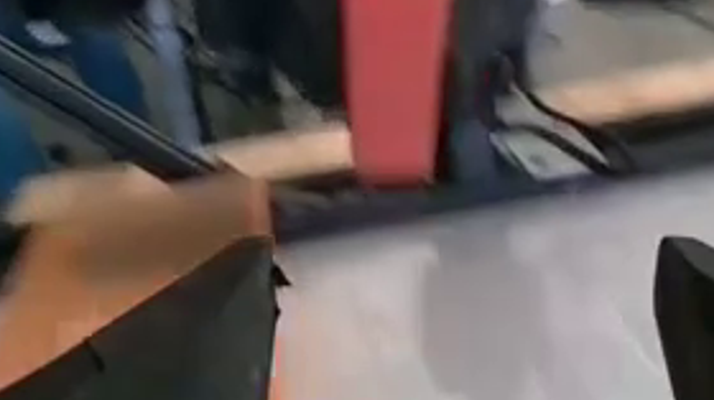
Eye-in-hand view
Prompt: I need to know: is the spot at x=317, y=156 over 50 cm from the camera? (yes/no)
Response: yes

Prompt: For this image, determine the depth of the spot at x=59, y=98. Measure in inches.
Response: 19.3 in

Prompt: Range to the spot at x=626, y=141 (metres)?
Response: 0.599 m

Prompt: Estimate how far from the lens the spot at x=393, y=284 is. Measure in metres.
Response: 0.498 m

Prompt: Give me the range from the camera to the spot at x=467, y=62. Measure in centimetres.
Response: 15.1 cm

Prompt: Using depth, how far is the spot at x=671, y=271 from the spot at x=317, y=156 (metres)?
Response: 0.557 m

